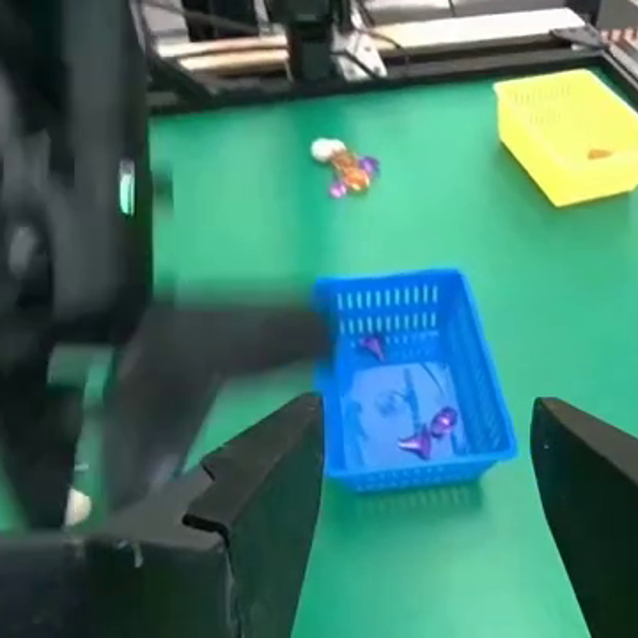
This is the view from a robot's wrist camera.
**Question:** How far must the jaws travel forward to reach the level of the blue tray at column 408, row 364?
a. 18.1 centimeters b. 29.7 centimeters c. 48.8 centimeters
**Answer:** b

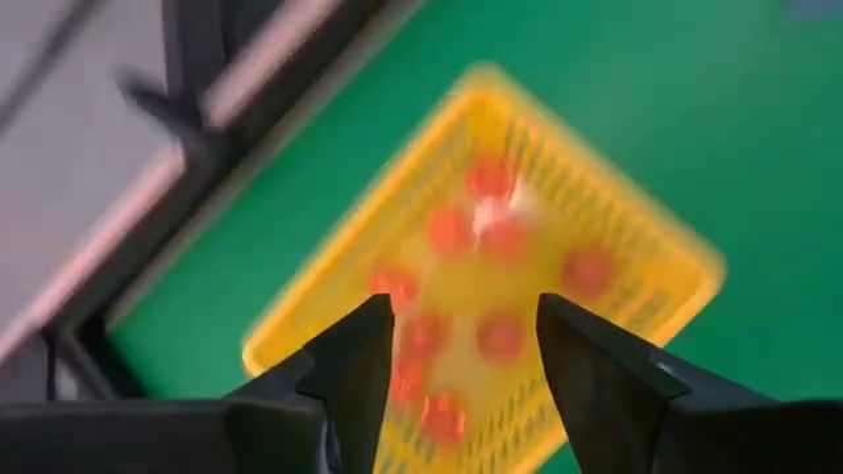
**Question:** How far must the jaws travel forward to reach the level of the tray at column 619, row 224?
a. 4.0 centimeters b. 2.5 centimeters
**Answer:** a

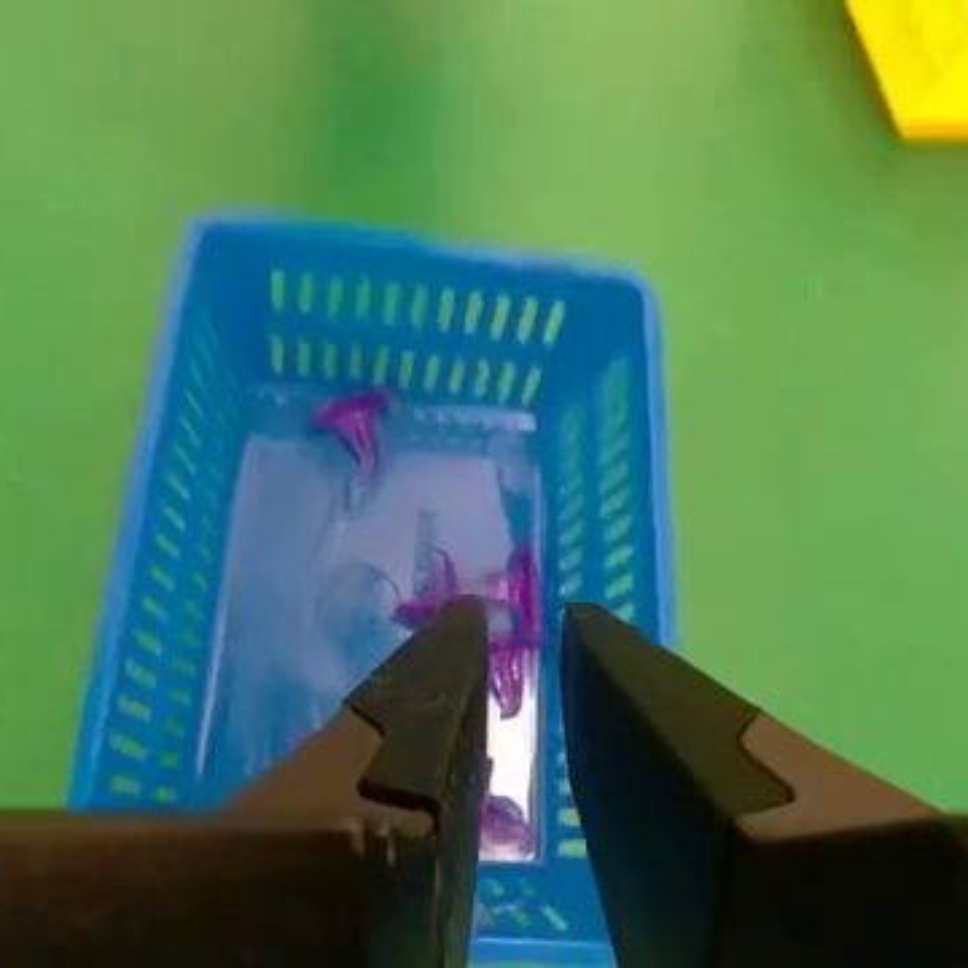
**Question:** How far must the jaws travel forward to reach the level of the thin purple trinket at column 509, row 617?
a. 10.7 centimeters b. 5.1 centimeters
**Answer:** a

